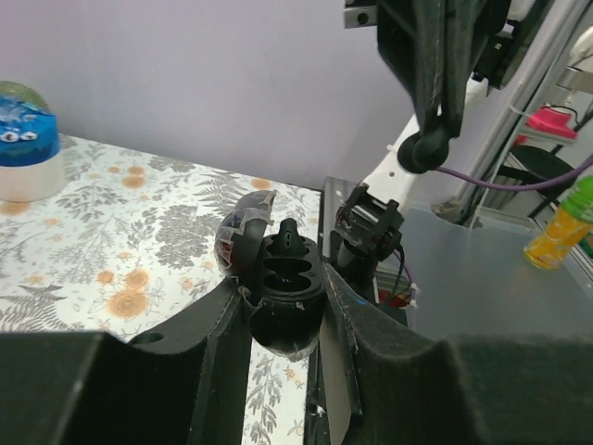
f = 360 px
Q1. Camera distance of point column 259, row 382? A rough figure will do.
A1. 41 cm

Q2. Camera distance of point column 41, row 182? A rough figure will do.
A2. 56 cm

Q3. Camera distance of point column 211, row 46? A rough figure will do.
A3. 65 cm

